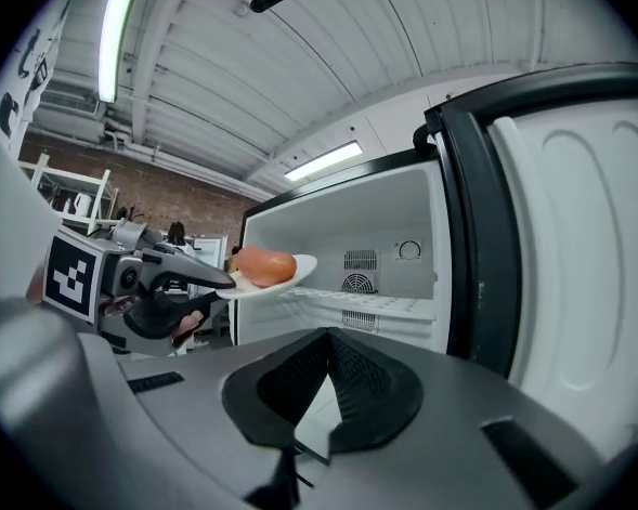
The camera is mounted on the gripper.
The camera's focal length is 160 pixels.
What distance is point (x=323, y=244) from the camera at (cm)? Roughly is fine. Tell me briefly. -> The estimated depth of point (x=323, y=244) from the camera is 47 cm.
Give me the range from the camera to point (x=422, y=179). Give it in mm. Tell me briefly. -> The z-distance from the camera to point (x=422, y=179) is 148 mm.
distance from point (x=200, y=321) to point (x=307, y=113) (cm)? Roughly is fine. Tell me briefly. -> Point (x=200, y=321) and point (x=307, y=113) sit about 213 cm from each other.
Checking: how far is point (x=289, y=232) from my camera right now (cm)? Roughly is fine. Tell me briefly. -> The camera is separated from point (x=289, y=232) by 41 cm.
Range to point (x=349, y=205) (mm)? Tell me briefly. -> Point (x=349, y=205) has a depth from the camera of 243 mm.
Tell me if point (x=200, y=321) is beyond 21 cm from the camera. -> no
